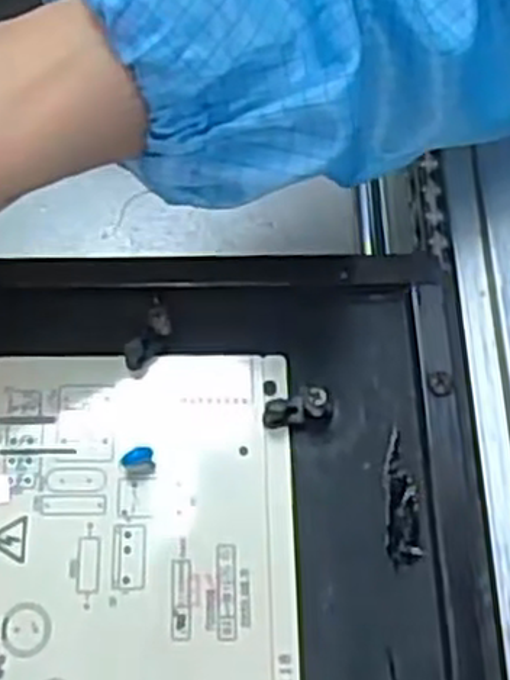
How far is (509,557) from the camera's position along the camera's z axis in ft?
0.959

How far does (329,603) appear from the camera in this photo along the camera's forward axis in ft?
0.952

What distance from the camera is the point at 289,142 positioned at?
0.236 m

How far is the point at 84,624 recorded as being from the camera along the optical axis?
0.285 meters

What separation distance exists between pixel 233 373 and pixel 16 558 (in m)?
0.080

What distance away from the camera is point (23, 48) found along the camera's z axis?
21.9 cm

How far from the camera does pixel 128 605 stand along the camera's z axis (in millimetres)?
286

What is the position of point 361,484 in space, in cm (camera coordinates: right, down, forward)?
(3.0, 4.0, 30.0)

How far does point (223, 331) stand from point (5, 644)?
105mm

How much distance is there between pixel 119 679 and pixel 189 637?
21mm

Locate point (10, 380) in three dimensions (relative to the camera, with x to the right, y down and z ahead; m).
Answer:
(-0.073, 0.012, 0.303)

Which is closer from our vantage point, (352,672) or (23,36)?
(23,36)

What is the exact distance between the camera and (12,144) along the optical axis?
0.219m

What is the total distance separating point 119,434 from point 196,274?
0.052 m

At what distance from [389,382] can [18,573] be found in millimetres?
119

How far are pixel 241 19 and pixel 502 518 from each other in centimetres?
16.0

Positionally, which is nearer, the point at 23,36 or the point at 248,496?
the point at 23,36

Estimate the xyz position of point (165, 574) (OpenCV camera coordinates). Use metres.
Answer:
(-0.025, 0.063, 0.289)

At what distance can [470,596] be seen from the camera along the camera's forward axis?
0.287m

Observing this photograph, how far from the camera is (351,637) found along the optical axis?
28.8 cm
